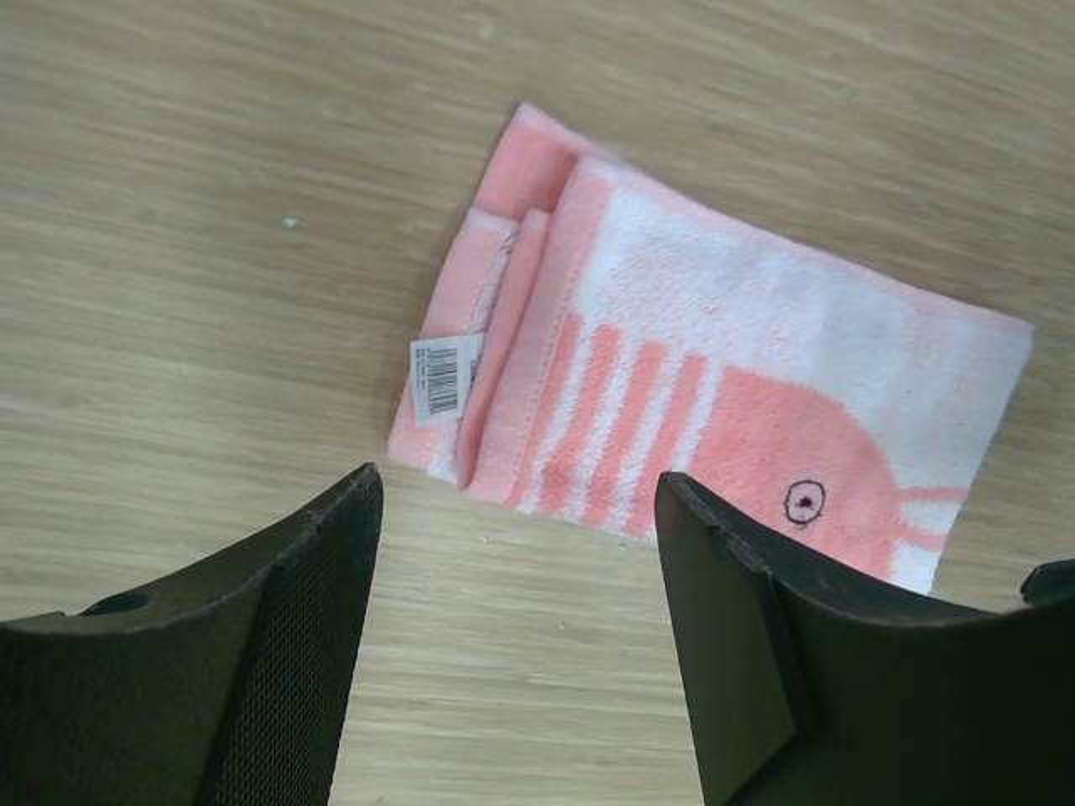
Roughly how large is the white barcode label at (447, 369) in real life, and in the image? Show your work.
Real size: about 3.0 cm
Edges: (446, 337), (450, 419)
Apparent size = sqrt((450 - 446)^2 + (419 - 337)^2) = 82 px
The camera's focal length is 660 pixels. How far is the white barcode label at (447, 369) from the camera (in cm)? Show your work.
Depth = focal length * real size / apparent size = 660 * 3.0 / 82 = 24.1 cm
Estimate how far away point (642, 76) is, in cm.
24.5
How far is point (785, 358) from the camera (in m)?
0.259
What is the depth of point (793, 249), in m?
0.258
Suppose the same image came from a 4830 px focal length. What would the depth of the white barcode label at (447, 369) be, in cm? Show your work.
Depth = focal length * real size / apparent size = 4830 * 3.0 / 82 = 176.7 cm
